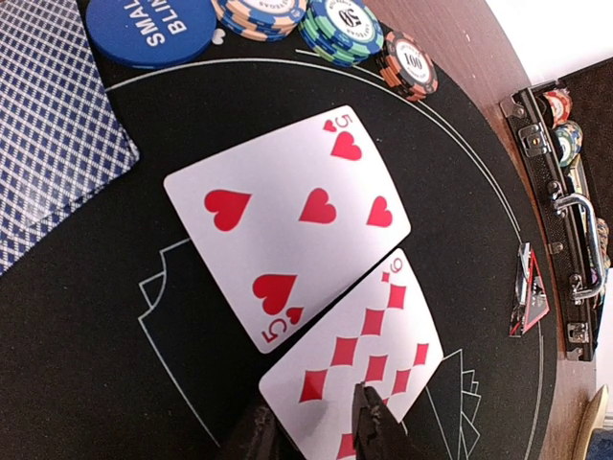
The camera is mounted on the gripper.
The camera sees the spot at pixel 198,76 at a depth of 3.9 inches.
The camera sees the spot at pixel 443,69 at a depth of 7.7 inches.
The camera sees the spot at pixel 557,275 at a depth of 10.0 inches.
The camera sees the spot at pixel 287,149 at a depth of 4.4 inches.
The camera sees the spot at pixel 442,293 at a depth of 5.8 inches.
